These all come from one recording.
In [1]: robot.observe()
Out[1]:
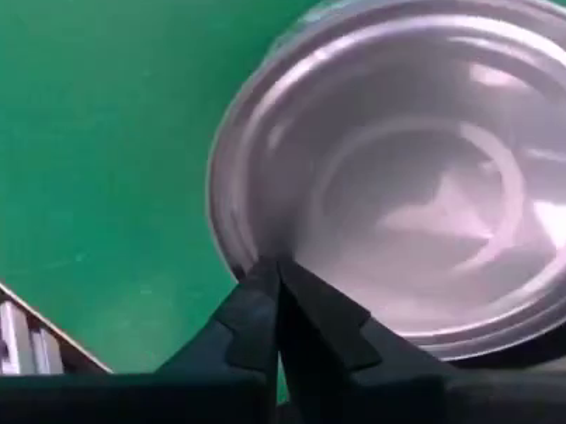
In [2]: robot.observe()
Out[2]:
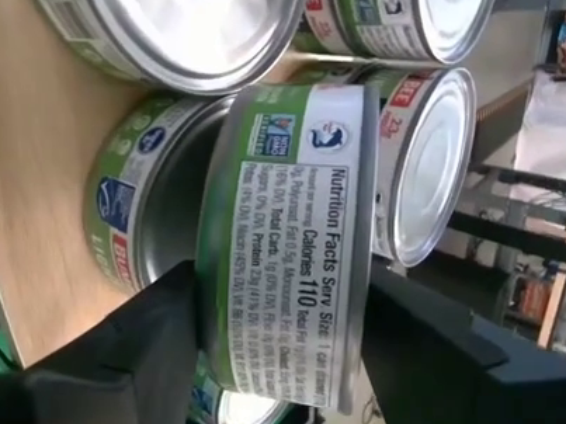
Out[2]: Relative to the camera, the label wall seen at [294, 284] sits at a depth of 0.090m.
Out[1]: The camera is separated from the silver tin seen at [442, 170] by 0.109m.
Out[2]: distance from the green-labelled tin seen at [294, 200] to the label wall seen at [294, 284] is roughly 0.016m
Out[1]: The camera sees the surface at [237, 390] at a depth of 0.035m.
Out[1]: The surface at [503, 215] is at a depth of 0.115m.
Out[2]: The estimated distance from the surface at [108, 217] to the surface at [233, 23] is 0.070m.
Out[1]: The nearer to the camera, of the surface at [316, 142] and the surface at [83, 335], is the surface at [316, 142].
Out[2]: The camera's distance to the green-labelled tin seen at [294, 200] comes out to 0.091m.
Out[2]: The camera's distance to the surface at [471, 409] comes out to 0.064m.
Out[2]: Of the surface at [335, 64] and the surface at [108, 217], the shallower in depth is the surface at [108, 217].
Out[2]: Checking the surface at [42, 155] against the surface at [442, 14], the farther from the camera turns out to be the surface at [442, 14].
